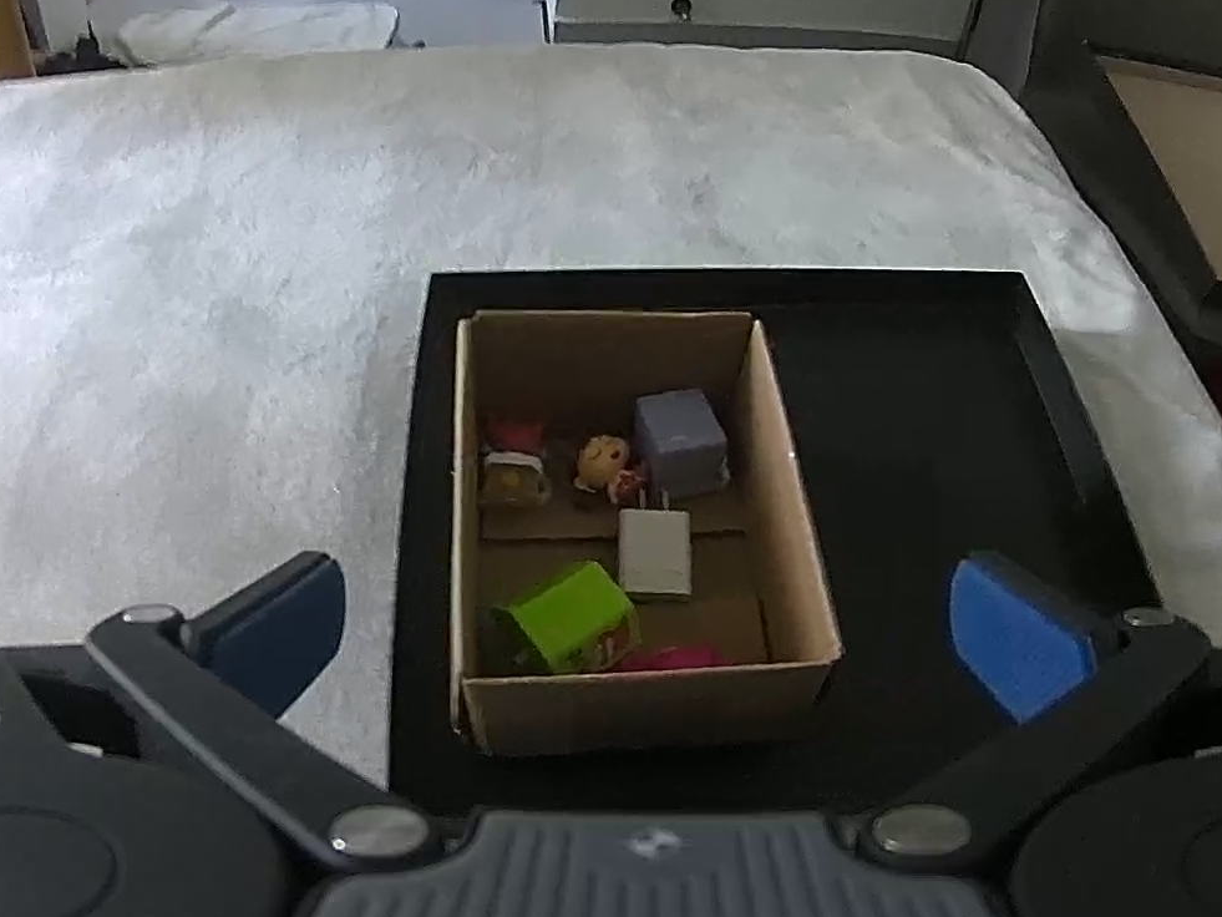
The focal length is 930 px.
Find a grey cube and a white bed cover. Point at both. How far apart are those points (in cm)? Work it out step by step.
Grey cube: pixel (679, 442), depth ≈ 44.9 cm
White bed cover: pixel (42, 358), depth ≈ 51.8 cm
Offset across the image ≈ 41.6 cm
Depth offset = 51.8 - 44.9 = 6.9 cm
Distance = √(offset across the image² + depth offset²) = √(41.6² + 6.9²) = 42.2 cm
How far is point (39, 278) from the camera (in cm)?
57.6
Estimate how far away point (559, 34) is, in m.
1.758
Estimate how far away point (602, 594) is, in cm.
38.3
